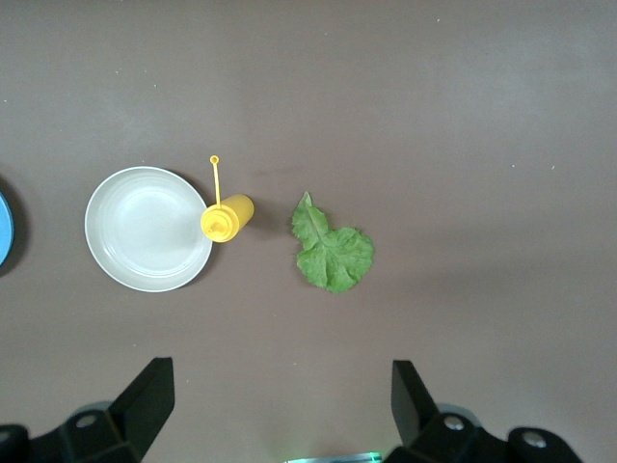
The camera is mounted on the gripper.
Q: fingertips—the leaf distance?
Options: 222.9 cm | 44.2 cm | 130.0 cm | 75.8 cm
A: 44.2 cm
